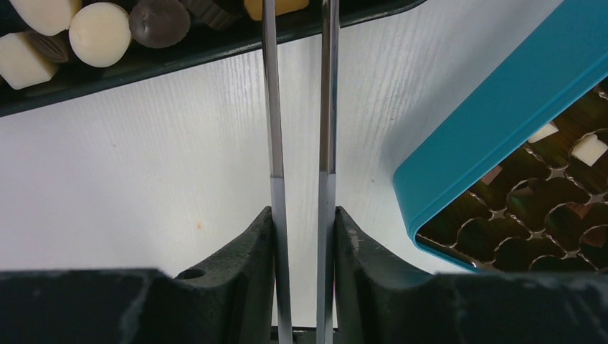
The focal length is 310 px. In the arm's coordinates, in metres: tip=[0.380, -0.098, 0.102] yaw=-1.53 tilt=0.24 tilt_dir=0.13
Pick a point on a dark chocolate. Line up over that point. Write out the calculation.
Dark chocolate: at (51, 46)
Where the gripper would land: (307, 123)
Offset right in the image ~ -0.145 m
Offset up in the image ~ 0.057 m
Image right, in the arm's axes = (cos(yaw), sin(yaw)) = (cos(-1.53), sin(-1.53)) = (0.041, -0.999)
Image up, in the arm's axes = (-sin(yaw), cos(yaw)) = (0.999, 0.041)
Move = offset right * image right + offset up * image up = -0.145 * (0.041, -0.999) + 0.057 * (0.999, 0.041) = (0.051, 0.147) m
Goal = tip + move = (0.380, -0.098) + (0.051, 0.147) = (0.431, 0.049) m
Length of the move = sqrt(0.051**2 + 0.147**2) = 0.156 m
Lined up before moving (within 0.02 m)? 0.156 >= 0.02, so no
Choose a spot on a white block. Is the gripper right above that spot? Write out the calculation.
White block: at (26, 71)
Where the gripper would land: (307, 123)
Offset right in the image ~ -0.164 m
Offset up in the image ~ 0.044 m
Image right, in the arm's axes = (cos(yaw), sin(yaw)) = (cos(-1.53), sin(-1.53)) = (0.041, -0.999)
Image up, in the arm's axes = (-sin(yaw), cos(yaw)) = (0.999, 0.041)
Move = offset right * image right + offset up * image up = -0.164 * (0.041, -0.999) + 0.044 * (0.999, 0.041) = (0.037, 0.166) m
Goal = tip + move = (0.380, -0.098) + (0.037, 0.166) = (0.417, 0.068) m
Length of the move = sqrt(0.037**2 + 0.166**2) = 0.170 m
Lined up (within 0.02 m)? 0.170 >= 0.02, so no
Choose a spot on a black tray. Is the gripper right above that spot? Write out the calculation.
Black tray: at (208, 46)
Where the gripper would land: (307, 123)
Offset right in the image ~ -0.054 m
Offset up in the image ~ 0.059 m
Image right, in the arm's axes = (cos(yaw), sin(yaw)) = (cos(-1.53), sin(-1.53)) = (0.041, -0.999)
Image up, in the arm's axes = (-sin(yaw), cos(yaw)) = (0.999, 0.041)
Move = offset right * image right + offset up * image up = -0.054 * (0.041, -0.999) + 0.059 * (0.999, 0.041) = (0.057, 0.056) m
Goal = tip + move = (0.380, -0.098) + (0.057, 0.056) = (0.437, -0.042) m
Length of the move = sqrt(0.057**2 + 0.056**2) = 0.080 m
Lined up (within 0.02 m)? 0.080 >= 0.02, so no
